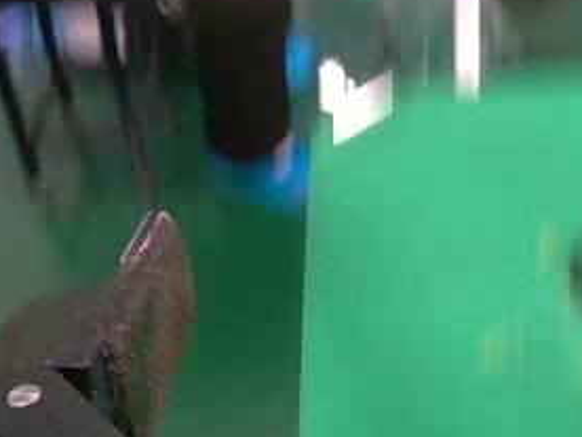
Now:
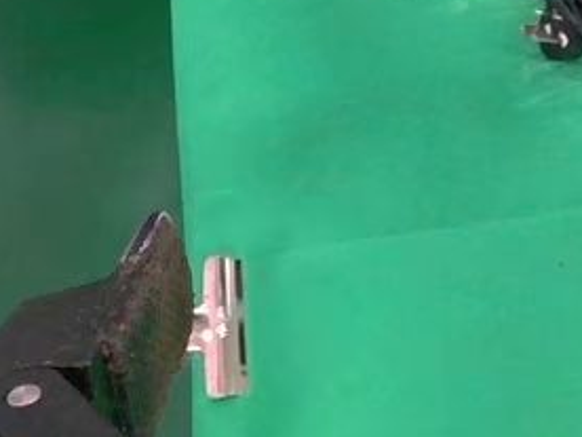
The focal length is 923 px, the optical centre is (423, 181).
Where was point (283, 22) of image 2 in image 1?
[401, 393]
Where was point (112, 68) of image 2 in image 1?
[206, 375]
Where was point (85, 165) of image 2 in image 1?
out of view
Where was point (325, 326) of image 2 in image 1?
out of view
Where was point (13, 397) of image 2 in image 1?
on the gripper
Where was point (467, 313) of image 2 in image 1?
out of view
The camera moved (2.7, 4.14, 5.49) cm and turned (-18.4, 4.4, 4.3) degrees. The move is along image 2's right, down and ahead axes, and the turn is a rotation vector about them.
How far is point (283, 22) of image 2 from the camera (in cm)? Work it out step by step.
In image 1: (401, 393)
Lens distortion: small
Corrected for the turn = (401, 393) rotated by (18.4, -4.4, -4.3) degrees = (335, 97)
Disparity in y = 97 - 22 = 75 px
Pixels from centre = 97 - 181 = -84 px
Depth = (focal length * move down - pixels from centre * move ahead) / disparity = (923 * 4.14 - (-84) * 5.49) / 75 = (3821.22 - (-461.16)) / 75 = 4282.38 / 75 = 57.1 cm
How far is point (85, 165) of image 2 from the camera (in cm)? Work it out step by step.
In image 1: out of view, so can't triangulate
Estimated depth ≈ 140.2 cm
